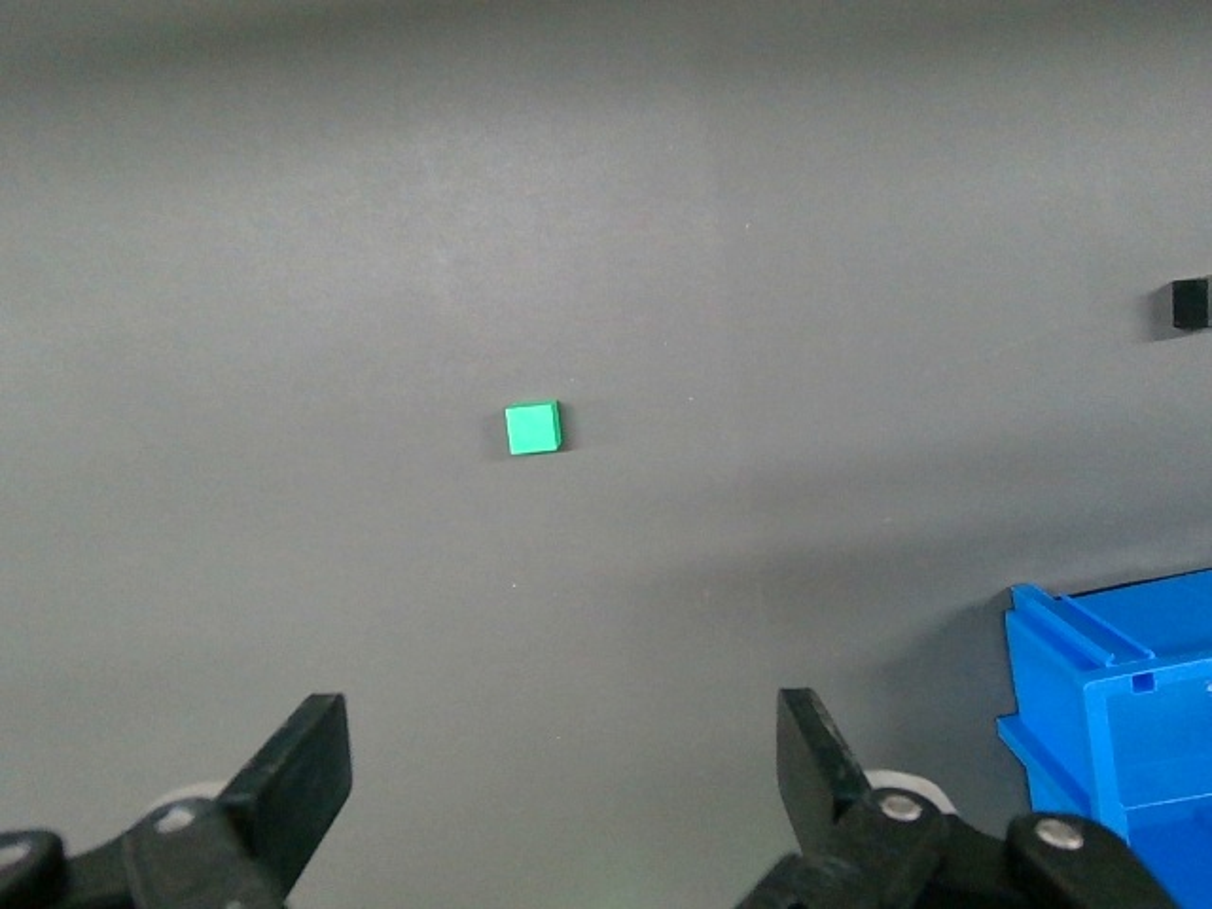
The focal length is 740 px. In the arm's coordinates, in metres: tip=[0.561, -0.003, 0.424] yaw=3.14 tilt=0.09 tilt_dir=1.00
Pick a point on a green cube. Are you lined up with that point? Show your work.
Green cube: pixel (533, 425)
Spot straight below the gripper: (626, 451)
Gap right in the image ≈ -0.071 m
Gap up in the image ≈ 0.025 m
Image right, in the arm's axes = (cos(yaw), sin(yaw)) = (cos(3.14), sin(3.14)) = (-1.000, 0.002)
Image up, in the arm's axes = (-sin(yaw), cos(yaw)) = (-0.002, -1.000)
Move = gap right × image right + gap up × image up = -0.071 × (-1.000, 0.002) + 0.025 × (-0.002, -1.000) = (0.071, -0.025) m
Goal = tip + move = (0.561, -0.003) + (0.071, -0.025) = (0.632, -0.028) m
Distance to move = √(0.071² + (-0.025)²) = 0.075 m
Lined up (within 0.02 m)? 0.075 ≥ 0.02, so no
